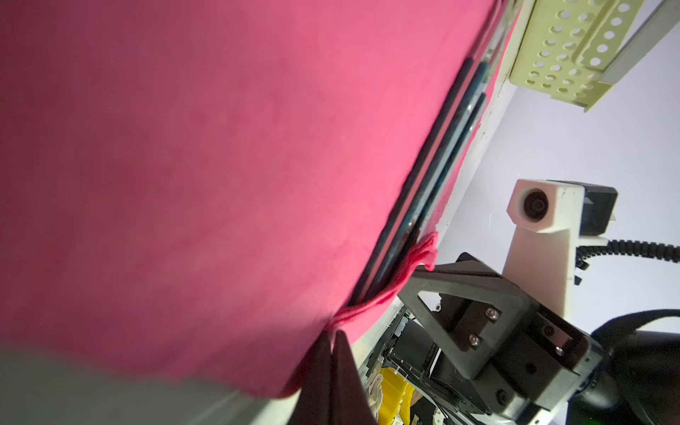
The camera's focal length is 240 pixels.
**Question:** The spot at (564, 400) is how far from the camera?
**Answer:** Approximately 14.3 centimeters.

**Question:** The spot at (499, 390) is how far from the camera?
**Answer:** Approximately 15.1 centimeters.

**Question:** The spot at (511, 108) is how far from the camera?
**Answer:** Approximately 57.5 centimeters.

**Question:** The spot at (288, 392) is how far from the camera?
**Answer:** Approximately 9.3 centimeters.

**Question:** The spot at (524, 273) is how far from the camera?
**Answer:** Approximately 18.0 centimeters.

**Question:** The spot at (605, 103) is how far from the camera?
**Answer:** Approximately 50.1 centimeters.

